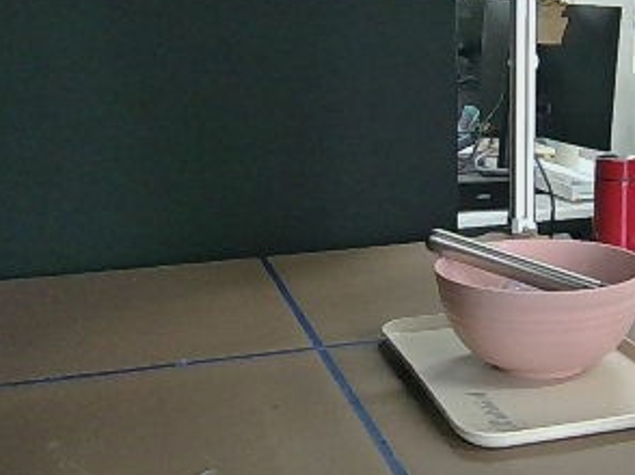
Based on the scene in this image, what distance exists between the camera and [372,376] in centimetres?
93.1

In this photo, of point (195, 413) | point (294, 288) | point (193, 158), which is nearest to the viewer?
point (195, 413)

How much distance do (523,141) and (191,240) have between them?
0.487 meters

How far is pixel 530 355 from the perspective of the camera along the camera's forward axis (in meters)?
0.845

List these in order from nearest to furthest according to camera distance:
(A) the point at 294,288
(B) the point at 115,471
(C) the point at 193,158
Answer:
(B) the point at 115,471 < (A) the point at 294,288 < (C) the point at 193,158

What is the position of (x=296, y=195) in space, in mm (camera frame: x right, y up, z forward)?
(-28, 59, 1404)

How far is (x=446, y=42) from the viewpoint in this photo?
1416 mm

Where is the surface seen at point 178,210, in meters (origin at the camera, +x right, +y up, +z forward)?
(-0.185, 0.037, 1.372)

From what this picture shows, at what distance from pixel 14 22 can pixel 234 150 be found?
31.5 centimetres

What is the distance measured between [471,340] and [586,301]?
11.5cm

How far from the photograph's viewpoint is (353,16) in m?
1.375

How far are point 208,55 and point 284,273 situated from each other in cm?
30.7

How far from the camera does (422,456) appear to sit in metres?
0.758

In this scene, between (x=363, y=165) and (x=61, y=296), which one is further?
(x=363, y=165)

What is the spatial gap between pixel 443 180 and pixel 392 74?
174mm

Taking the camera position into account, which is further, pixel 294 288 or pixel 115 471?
pixel 294 288

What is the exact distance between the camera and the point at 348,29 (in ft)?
4.518

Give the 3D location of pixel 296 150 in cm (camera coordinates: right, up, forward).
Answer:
(-2.8, 12.1, 139.3)

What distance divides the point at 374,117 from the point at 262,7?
21.7 cm

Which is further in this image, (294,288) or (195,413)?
(294,288)

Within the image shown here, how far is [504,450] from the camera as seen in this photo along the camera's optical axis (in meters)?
0.761

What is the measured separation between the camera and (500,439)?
76.0 centimetres

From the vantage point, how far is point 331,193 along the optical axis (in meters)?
1.415
